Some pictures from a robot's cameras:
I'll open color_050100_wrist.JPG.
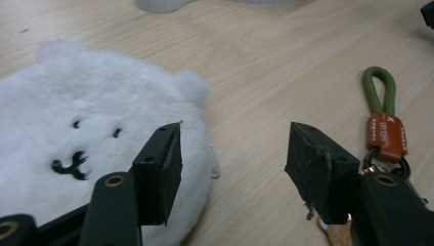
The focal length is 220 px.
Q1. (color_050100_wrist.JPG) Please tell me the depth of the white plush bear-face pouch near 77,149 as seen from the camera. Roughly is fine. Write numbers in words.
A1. one hundred twenty-five millimetres

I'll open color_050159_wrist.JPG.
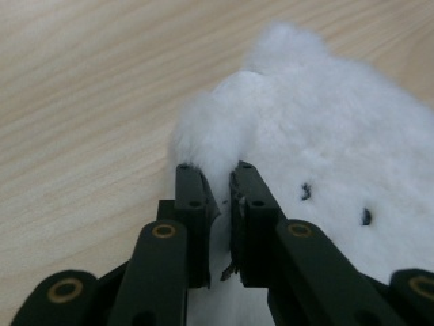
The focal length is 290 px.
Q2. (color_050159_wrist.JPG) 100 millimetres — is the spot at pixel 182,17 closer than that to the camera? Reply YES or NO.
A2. NO

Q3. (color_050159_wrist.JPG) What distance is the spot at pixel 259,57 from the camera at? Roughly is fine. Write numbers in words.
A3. one hundred sixty-three millimetres

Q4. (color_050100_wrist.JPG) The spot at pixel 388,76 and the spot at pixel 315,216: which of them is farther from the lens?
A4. the spot at pixel 388,76

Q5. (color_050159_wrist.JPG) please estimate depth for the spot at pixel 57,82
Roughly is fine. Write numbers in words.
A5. one hundred thirty-five millimetres

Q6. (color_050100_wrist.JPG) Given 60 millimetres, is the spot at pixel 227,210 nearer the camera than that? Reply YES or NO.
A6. NO

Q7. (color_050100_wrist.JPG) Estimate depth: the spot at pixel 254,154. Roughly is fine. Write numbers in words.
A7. one hundred fifty-three millimetres

